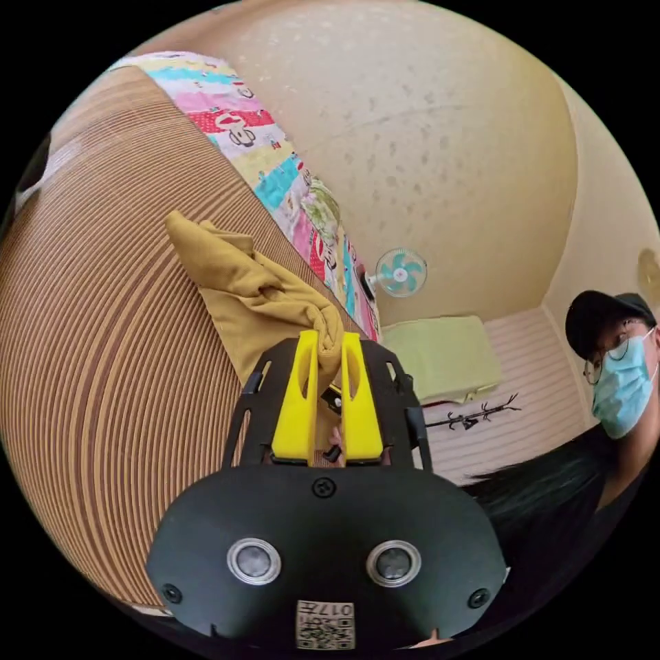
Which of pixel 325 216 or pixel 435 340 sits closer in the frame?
pixel 325 216

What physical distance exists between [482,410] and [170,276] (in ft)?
9.679

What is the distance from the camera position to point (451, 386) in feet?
6.780

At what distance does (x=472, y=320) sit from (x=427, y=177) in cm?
197.9

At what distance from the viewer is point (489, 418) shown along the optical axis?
1.851 metres

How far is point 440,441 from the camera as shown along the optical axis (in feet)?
6.679

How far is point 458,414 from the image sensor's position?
2079 mm

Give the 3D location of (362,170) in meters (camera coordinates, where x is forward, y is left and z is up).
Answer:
(1.102, -0.220, 1.220)

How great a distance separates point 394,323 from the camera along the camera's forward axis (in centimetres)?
258.3

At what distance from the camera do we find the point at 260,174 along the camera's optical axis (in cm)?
55.6

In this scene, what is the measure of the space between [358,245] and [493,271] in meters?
1.692

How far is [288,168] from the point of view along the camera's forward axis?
79.4 cm

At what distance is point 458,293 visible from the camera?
209.6 centimetres

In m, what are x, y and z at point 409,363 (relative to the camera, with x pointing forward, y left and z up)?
(2.360, -0.984, -0.335)

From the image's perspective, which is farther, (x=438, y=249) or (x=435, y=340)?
(x=435, y=340)

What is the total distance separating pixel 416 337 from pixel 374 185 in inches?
74.28

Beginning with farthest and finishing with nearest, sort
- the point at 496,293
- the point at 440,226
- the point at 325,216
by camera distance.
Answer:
the point at 496,293 > the point at 440,226 > the point at 325,216

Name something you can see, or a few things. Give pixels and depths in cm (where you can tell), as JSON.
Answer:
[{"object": "yellow long sleeve", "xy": [254, 289]}, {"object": "pale green cover", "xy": [440, 357], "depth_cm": 223.9}, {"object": "small fan", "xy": [401, 272], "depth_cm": 153.7}, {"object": "masked person", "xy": [619, 386]}, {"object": "mat", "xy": [103, 344]}]
